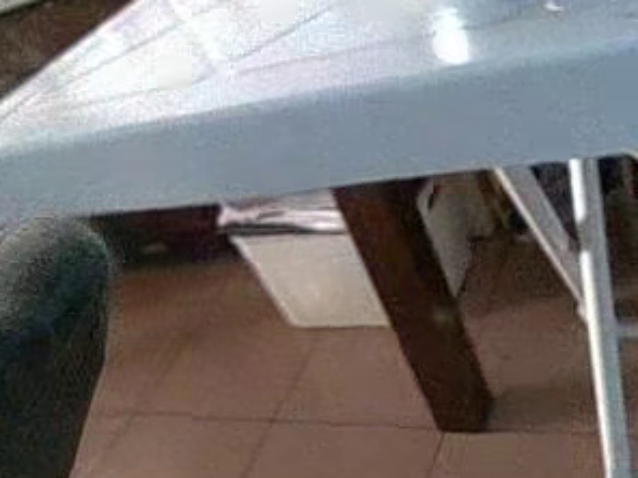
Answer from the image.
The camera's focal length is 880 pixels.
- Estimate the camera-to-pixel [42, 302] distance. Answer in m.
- around 0.082 m
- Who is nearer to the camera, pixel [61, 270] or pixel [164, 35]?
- pixel [61, 270]
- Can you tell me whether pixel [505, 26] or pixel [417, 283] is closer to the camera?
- pixel [505, 26]
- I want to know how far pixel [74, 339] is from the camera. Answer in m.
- around 0.090 m
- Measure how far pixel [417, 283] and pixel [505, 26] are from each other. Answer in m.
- around 0.692 m
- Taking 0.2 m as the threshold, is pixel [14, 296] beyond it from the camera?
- no
